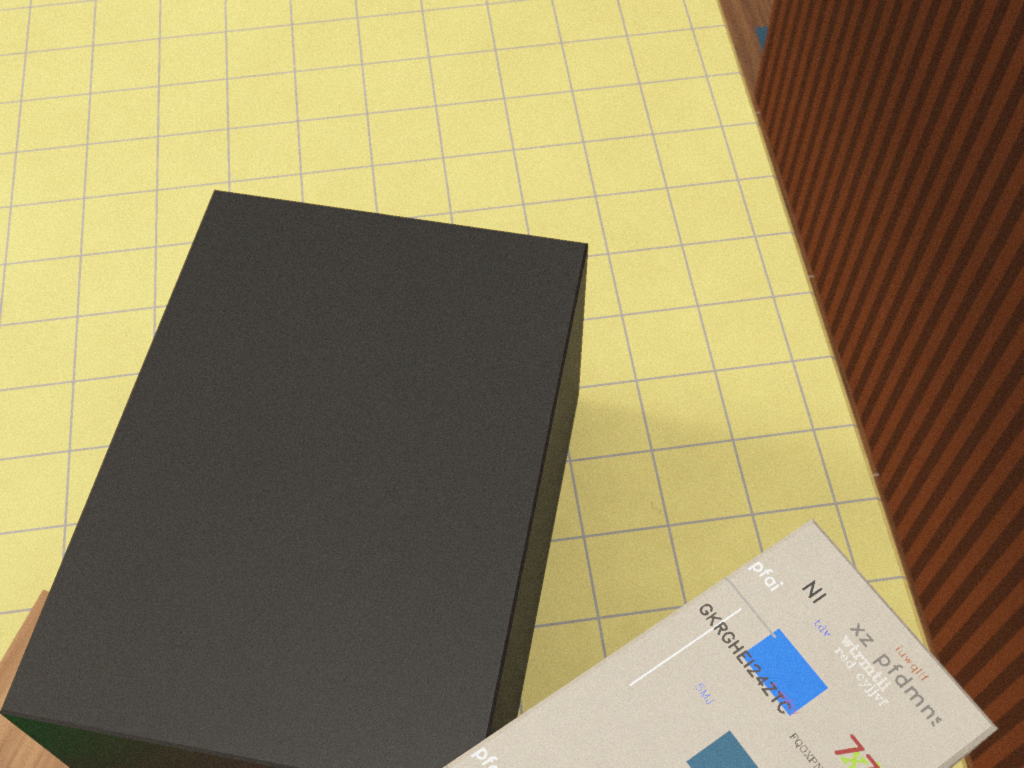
<question>Tell me how far into the scene the spot at (208, 329) sits, measured from the camera.</question>
<answer>~33.5 centimetres.</answer>
<question>Give me the direct distance from the spot at (480, 447) to the spot at (844, 713).</question>
<answer>~15.2 centimetres.</answer>
<question>Ranking the spot at (159, 546) and the spot at (844, 713) by distance from the camera, which comes out farther?</question>
<answer>The spot at (159, 546).</answer>
